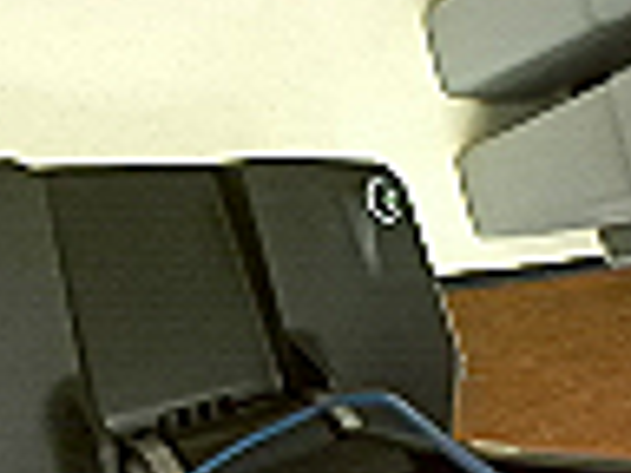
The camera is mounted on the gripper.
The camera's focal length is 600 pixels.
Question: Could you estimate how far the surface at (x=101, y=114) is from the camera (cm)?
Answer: 79.8

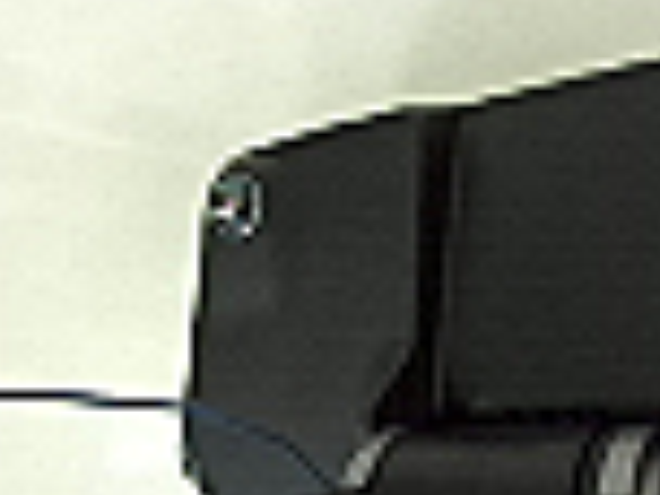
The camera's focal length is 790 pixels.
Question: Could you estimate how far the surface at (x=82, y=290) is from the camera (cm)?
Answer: 125.7

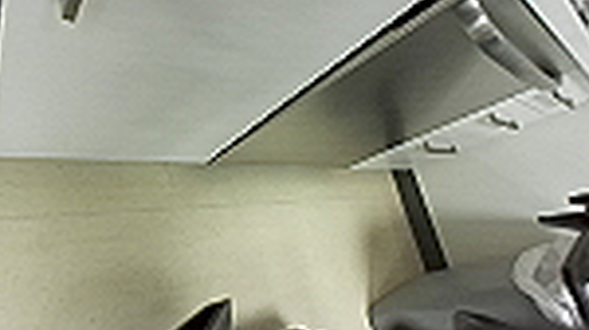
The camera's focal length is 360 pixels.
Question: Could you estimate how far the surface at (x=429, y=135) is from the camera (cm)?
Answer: 119.0

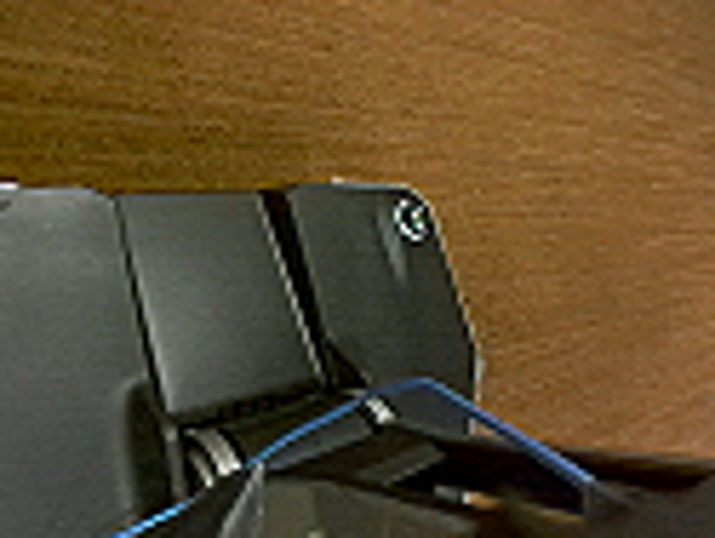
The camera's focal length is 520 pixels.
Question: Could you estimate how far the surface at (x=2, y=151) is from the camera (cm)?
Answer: 67.8

